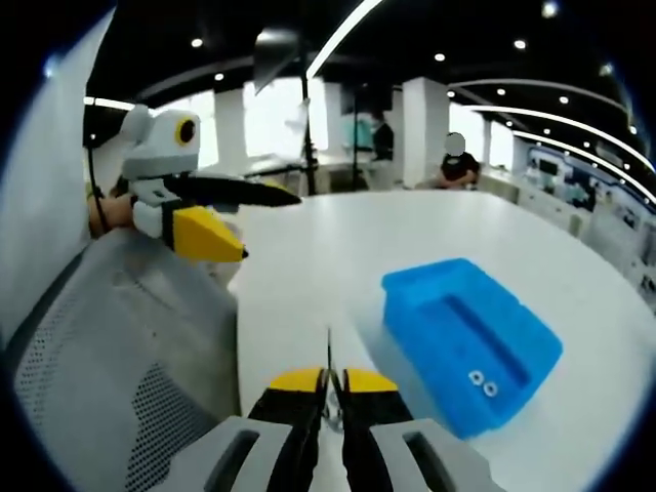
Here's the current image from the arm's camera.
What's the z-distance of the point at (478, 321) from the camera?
Approx. 0.202 meters
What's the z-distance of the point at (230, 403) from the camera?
Approx. 0.151 meters
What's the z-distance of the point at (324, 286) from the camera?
Approx. 0.281 meters
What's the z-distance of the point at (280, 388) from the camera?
Approx. 0.076 meters
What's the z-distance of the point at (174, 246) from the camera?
Approx. 0.104 meters
